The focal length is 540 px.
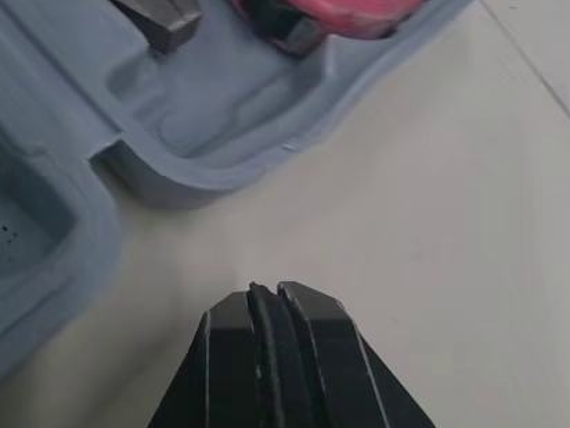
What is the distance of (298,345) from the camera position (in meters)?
0.071

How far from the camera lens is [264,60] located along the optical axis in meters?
0.150

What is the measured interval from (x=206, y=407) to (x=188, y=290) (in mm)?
58

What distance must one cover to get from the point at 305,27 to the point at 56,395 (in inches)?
4.24

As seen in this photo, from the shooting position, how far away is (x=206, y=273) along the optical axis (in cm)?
12.2

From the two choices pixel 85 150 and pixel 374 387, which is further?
pixel 85 150

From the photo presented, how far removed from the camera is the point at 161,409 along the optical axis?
0.063m

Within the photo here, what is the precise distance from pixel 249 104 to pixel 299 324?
3.14 inches

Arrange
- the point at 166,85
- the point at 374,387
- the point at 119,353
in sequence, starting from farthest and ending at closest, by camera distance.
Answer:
the point at 166,85 > the point at 119,353 > the point at 374,387

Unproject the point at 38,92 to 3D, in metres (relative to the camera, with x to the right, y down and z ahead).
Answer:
(-0.048, -0.024, 0.103)

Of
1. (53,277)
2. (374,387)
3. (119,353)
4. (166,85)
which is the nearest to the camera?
(374,387)

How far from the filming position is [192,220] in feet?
0.414

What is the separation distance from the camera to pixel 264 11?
147 mm

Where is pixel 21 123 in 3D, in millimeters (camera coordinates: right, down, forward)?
(-49, -17, 98)

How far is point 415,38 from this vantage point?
0.518 feet

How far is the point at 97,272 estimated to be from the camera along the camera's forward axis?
0.091m

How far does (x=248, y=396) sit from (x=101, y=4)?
0.100 metres

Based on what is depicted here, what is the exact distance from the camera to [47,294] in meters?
0.087

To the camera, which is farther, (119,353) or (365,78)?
(365,78)

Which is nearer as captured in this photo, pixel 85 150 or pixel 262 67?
pixel 85 150

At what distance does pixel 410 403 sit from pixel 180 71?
102 millimetres

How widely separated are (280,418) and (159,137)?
0.273 feet

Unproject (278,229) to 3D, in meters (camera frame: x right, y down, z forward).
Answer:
(-0.002, 0.004, 0.136)
